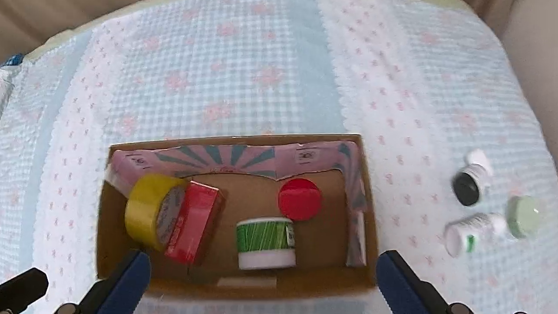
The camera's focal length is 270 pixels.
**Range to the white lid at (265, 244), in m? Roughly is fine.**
0.28 metres

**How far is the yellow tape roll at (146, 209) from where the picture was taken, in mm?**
286 millimetres

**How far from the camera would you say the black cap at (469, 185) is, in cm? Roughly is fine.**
29 centimetres

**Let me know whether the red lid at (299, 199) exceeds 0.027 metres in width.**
yes

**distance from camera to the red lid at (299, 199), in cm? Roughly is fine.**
31 centimetres

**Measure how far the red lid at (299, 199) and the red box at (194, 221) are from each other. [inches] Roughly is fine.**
5 inches

